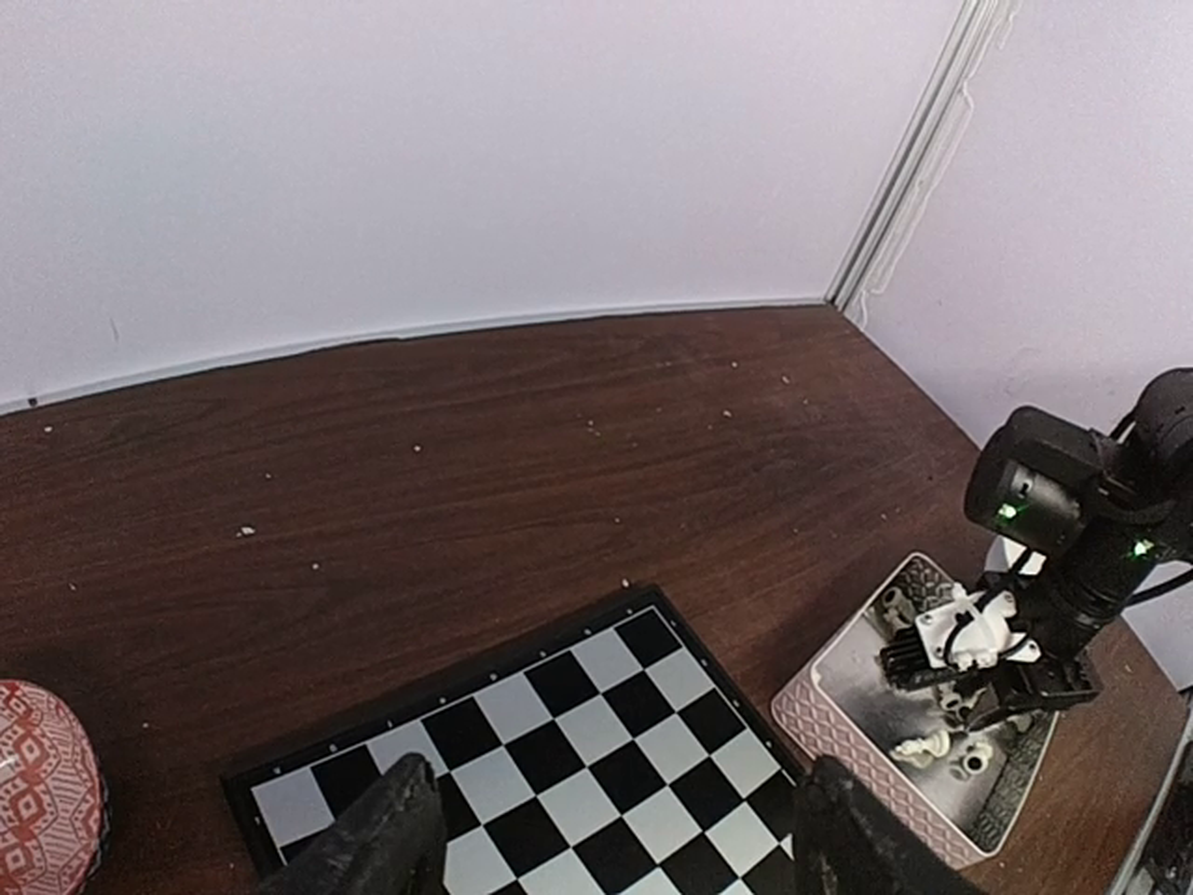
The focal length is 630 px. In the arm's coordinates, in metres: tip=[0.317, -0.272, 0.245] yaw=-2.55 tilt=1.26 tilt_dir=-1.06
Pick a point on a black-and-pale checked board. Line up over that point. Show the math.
Black-and-pale checked board: pixel (603, 759)
Spot straight below the gripper: below the picture
Gap right in the picture ≈ 0.046 m
Gap up in the picture ≈ 0.087 m
Picture right, in the arm's axes = (cos(yaw), sin(yaw)) = (cos(-2.55), sin(-2.55)) = (-0.830, -0.558)
Picture up, in the arm's axes = (-sin(yaw), cos(yaw)) = (0.558, -0.830)
Move = gap right * picture right + gap up * picture up = 0.046 * (-0.830, -0.558) + 0.087 * (0.558, -0.830) = (0.010, -0.098) m
New position = tip + move = (0.317, -0.272) + (0.010, -0.098) = (0.327, -0.370) m
Length of the move = sqrt(0.010^2 + (-0.098)^2) = 0.099 m
Lined up before moving (within 0.02 m)? 0.099 >= 0.02, so no
